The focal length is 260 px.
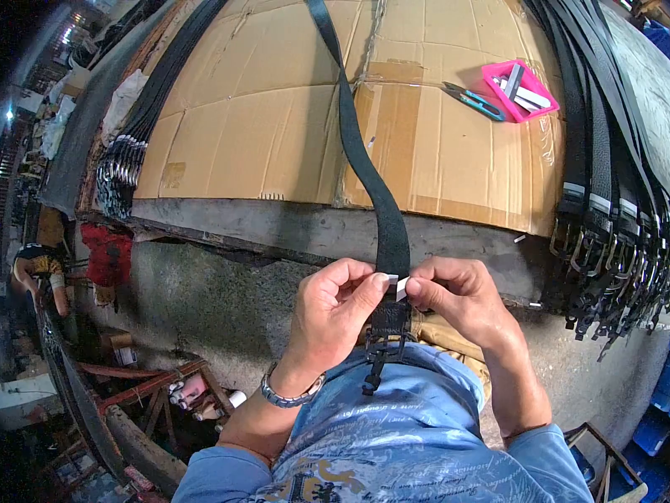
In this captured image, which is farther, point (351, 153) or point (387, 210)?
point (351, 153)

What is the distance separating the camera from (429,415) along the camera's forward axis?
25.7 centimetres

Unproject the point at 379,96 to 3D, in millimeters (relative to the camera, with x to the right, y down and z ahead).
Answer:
(59, -227, 325)

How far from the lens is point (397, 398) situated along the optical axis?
28.6 centimetres

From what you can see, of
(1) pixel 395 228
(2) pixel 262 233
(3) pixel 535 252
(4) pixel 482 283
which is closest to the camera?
(4) pixel 482 283

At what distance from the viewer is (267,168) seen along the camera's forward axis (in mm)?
373

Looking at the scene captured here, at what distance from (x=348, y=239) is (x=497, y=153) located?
0.773 ft

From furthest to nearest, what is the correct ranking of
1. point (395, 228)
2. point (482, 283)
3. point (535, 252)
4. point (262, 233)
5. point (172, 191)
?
1. point (172, 191)
2. point (262, 233)
3. point (535, 252)
4. point (395, 228)
5. point (482, 283)

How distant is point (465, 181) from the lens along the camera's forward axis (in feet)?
0.94

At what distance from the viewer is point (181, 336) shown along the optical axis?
1.35m

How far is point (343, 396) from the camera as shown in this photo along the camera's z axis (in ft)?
1.07

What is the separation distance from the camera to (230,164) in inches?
15.55

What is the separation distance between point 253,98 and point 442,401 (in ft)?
1.88

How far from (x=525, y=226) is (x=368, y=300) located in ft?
0.76

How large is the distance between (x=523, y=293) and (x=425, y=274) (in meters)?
0.18

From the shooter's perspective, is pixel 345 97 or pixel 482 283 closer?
pixel 482 283

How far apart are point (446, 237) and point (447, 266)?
102 mm

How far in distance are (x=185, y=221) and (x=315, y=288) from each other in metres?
0.34

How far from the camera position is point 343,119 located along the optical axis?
0.31 m

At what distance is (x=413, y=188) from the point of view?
1.009ft

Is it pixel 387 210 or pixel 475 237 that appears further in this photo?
pixel 475 237

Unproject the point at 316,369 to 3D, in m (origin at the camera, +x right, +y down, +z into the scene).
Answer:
(-0.019, 0.106, 0.218)

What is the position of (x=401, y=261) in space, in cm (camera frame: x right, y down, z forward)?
(6.3, 0.9, 23.8)
